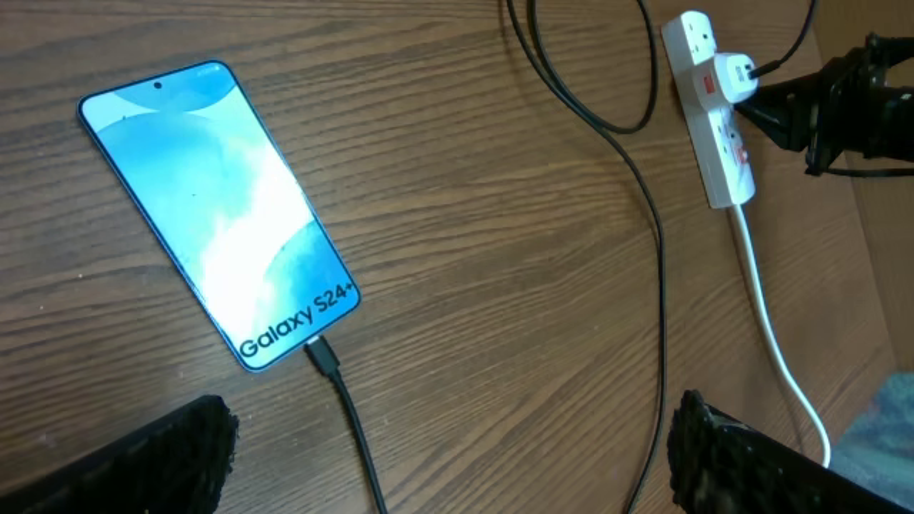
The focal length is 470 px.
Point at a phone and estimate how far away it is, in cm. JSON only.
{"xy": [176, 127], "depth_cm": 23.7}
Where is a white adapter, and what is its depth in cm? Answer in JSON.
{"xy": [716, 84], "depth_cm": 44.5}
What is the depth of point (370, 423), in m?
0.282
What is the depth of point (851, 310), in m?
0.667
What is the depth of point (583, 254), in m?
0.392
